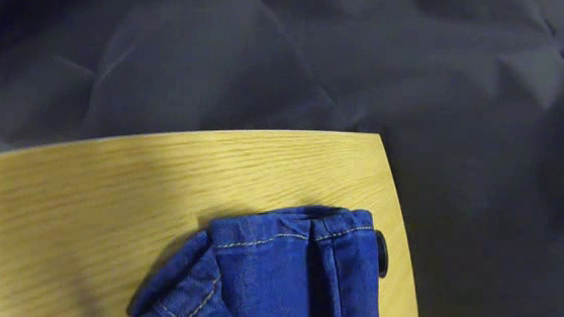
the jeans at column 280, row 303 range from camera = 15 cm.
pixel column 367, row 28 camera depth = 42 cm.
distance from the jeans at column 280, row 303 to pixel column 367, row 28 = 42 cm.
